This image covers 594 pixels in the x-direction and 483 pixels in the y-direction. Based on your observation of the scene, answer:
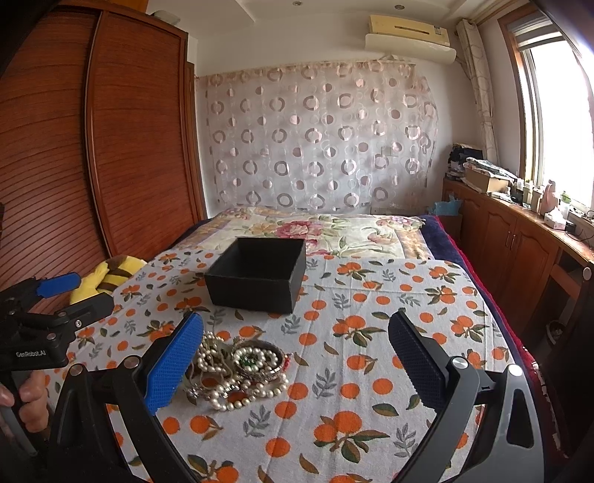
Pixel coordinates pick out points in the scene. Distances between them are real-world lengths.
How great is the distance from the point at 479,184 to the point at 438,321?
5.461 ft

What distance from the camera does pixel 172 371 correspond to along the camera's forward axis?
72mm

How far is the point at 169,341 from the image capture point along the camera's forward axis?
7.8 centimetres

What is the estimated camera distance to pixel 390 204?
2060 millimetres

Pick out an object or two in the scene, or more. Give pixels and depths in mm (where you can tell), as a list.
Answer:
- bangle (258, 359)
- floral bed quilt (327, 227): 1307 mm

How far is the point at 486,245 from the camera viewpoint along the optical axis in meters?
1.20

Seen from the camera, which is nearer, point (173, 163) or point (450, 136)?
point (173, 163)

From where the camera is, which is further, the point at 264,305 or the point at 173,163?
the point at 173,163

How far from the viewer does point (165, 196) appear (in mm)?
1111

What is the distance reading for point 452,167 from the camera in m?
1.70

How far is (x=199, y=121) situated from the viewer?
199.7cm

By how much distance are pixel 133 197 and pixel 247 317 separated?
3.176 ft

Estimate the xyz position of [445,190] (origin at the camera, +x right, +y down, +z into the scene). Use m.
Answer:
(1.446, -0.580, 1.817)

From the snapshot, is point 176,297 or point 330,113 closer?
point 176,297

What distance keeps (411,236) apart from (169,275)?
3.860 ft

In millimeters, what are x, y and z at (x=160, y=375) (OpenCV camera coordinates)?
(-49, 45, 63)

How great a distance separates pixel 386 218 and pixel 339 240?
0.43m

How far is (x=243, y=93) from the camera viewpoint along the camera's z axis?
1.82 meters
